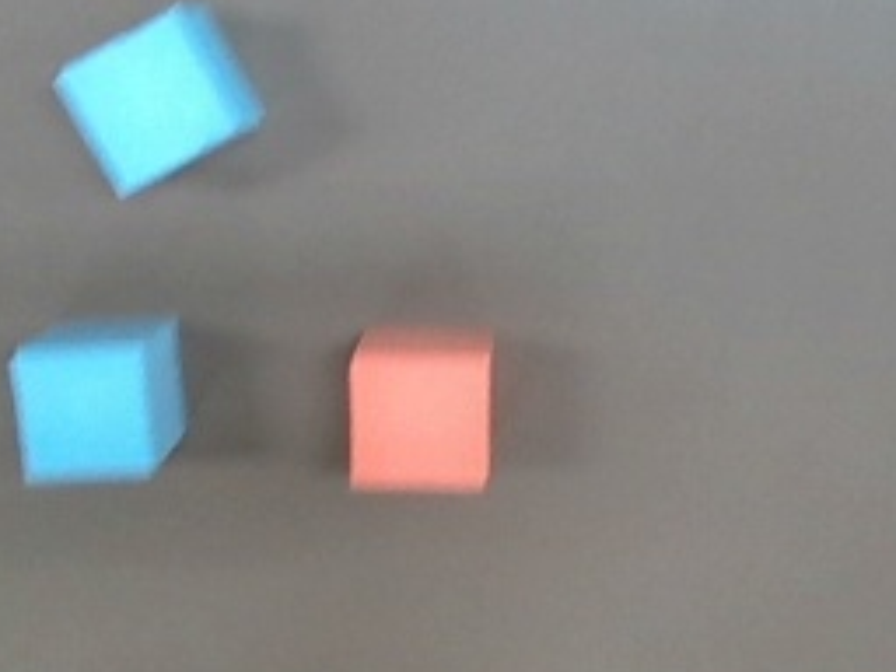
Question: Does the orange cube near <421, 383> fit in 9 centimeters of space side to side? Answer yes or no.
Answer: Yes

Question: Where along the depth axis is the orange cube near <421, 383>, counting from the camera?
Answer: About 61.0 centimeters

